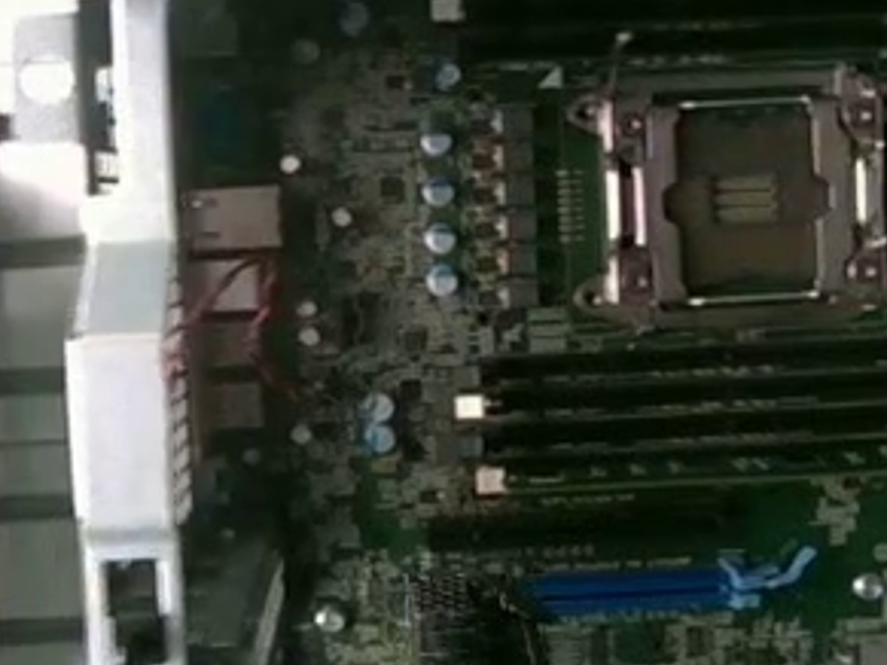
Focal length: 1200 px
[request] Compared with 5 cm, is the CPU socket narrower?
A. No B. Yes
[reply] A
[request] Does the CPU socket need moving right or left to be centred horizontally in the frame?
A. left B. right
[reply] A
